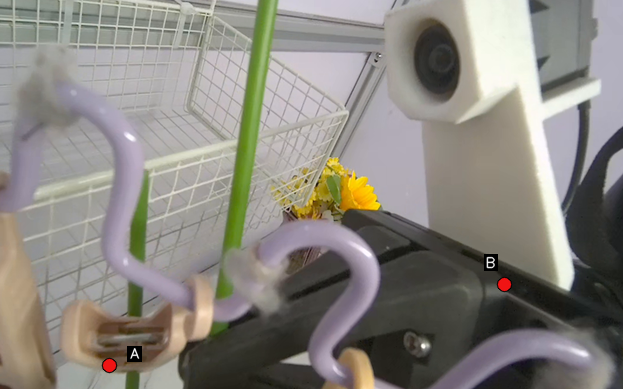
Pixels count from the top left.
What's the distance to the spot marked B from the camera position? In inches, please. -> 4.9 in
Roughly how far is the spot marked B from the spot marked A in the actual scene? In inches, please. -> 4.3 in
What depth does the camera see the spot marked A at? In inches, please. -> 3.3 in
